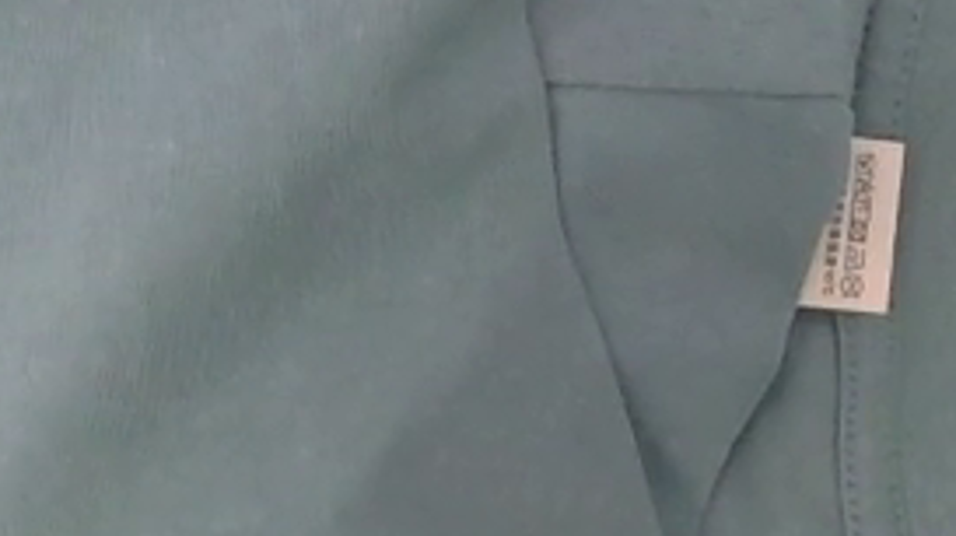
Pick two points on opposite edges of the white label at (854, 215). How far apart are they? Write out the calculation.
Physical size ≈ 2.5 cm
Opposite edges: (845, 309), (863, 138)
Apparent size = √((863 − 845)² + (309 − 138)²) = 172 px
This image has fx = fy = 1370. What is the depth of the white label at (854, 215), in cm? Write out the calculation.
Depth = focal length × physical size / apparent size = 1370 × 2.5 / 172 = 19.9 cm
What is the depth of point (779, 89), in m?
0.197
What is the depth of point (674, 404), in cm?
20.5
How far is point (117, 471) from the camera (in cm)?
19.3
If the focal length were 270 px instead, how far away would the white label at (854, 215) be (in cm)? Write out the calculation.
Depth = focal length × physical size / apparent size = 270 × 2.5 / 172 = 3.9 cm
